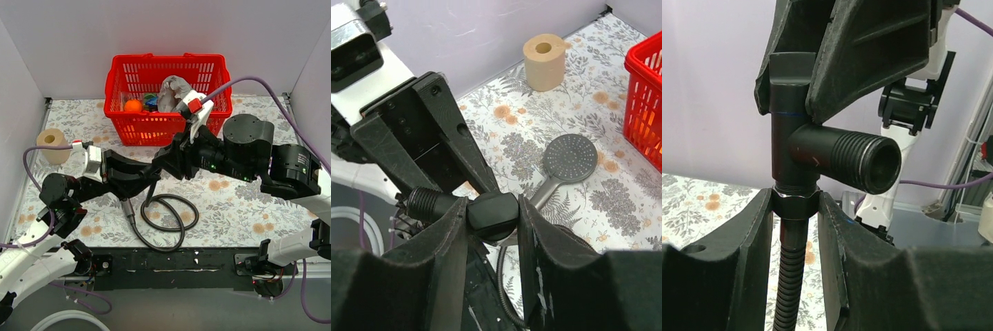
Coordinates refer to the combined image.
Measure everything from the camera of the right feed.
How far to the side of the end effector does the black T-shaped fitting near (815,145) lie, in millimetres?
right: 8mm
Is the separation between the dark ribbed hose near (787,289) and the tool tip below 80mm? Reply YES or NO.
YES
depth from camera for the black T-shaped fitting near (815,145)
In millimetres, please.
roughly 108mm
